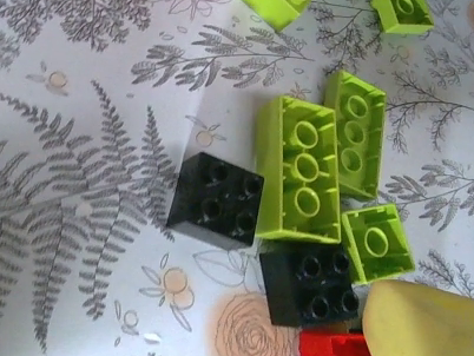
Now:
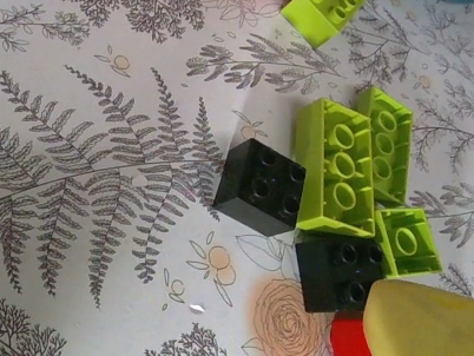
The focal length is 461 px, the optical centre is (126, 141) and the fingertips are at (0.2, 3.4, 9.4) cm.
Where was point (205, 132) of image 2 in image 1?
[156, 145]
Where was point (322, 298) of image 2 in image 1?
[286, 314]
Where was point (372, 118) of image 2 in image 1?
[340, 106]
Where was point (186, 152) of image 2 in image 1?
[135, 170]
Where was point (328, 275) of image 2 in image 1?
[291, 290]
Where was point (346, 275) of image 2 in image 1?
[310, 288]
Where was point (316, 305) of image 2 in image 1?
[281, 320]
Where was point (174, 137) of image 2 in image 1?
[120, 156]
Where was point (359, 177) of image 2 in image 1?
[324, 177]
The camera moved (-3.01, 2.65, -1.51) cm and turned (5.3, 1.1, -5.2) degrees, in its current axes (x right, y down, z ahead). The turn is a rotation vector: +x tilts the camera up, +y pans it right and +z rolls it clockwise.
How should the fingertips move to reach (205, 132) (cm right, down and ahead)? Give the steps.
Same point in image 1: (156, 145)
Lens distortion: small
With the camera's turn undone = (156, 145) rotated by (-5.3, -1.1, 5.2) degrees = (145, 190)
Parallax in x = 145 - 205 = -60 px
Pixels from centre = 145 - 126 = 19 px
Depth = (focal length · move right - pixels from centre · move ahead) / parallax = (461 · (-3.01) - 19 · (-1.51)) / (-60) = (-1387.61 - (-28.69)) / (-60) = -1358.92 / (-60) = 22.6 cm
Right of the camera = (x - centre x) · depth / focal length = (205 - 126) · 22.6 / 461 = 3.9 cm
Down from the camera = (y - centre y) · depth / focal length = (132 - 141) · 22.6 / 461 = -0.4 cm
Offset = (right, down, depth) - fingertips = (3.9, -0.4, 22.6) - (0.2, 3.4, 9.4) = (3.7, -3.8, 13.2) cm
Would the fingertips close on that exact spot? no
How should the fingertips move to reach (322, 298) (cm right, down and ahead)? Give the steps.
Same point in image 1: (286, 314)
Lens distortion: small
With the camera's turn undone = (286, 314) rotated by (-5.3, -1.1, 5.2) degrees = (264, 377)
Parallax in y = 377 - 298 = 79 px
Pixels from centre = 377 - 141 = 236 px
Depth = (focal length · move down - pixels from centre · move ahead) / parallax = (461 · 2.65 - 236 · (-1.51)) / 79 = (1221.65 - (-356.36)) / 79 = 1578.01 / 79 = 20.0 cm
Right of the camera = (x - centre x) · depth / focal length = (322 - 126) · 20.0 / 461 = 8.5 cm
Down from the camera = (y - centre y) · depth / focal length = (298 - 141) · 20.0 / 461 = 6.8 cm
Offset = (right, down, depth) - fingertips = (8.5, 6.8, 20.0) - (0.2, 3.4, 9.4) = (8.3, 3.4, 10.6) cm
Would the fingertips close on that exact spot? no
